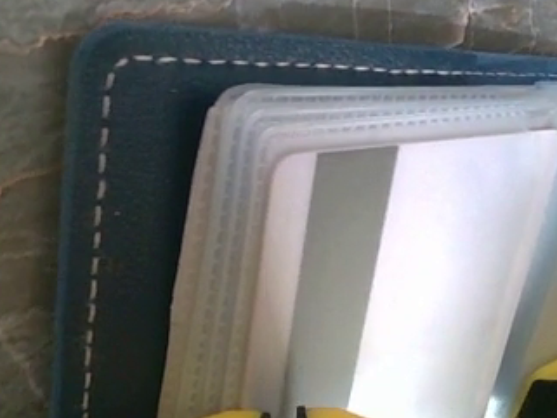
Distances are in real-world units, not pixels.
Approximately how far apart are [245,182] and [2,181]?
0.085 feet

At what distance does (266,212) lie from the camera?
7.9 cm

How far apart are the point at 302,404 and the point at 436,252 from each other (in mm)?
29

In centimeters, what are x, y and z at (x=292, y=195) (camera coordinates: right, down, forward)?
(0.2, -0.2, 8.0)

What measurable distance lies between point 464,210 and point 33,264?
0.196ft

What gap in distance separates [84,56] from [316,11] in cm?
3.2

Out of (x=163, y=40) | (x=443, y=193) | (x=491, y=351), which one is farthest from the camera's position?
(x=491, y=351)

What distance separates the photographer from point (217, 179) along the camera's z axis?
7.6cm

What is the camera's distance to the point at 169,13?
0.242 ft

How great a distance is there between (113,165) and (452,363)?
6.8 cm

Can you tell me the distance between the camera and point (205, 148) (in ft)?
0.247

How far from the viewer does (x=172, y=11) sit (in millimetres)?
74

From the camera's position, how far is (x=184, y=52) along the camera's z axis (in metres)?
0.072

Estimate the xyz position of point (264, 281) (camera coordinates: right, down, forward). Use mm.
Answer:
(-2, 9, 82)

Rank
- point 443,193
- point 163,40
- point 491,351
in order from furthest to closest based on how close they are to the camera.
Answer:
point 491,351 > point 443,193 > point 163,40

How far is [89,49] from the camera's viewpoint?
6.7cm

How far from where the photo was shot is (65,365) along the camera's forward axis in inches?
3.13

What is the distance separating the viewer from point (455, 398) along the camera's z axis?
118 millimetres

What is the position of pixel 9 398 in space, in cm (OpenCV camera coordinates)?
(-3.2, 2.2, 8.1)

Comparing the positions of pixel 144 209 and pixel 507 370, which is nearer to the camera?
pixel 144 209

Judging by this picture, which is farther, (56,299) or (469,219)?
(469,219)

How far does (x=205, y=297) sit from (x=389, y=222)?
0.088 ft

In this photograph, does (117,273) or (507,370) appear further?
(507,370)
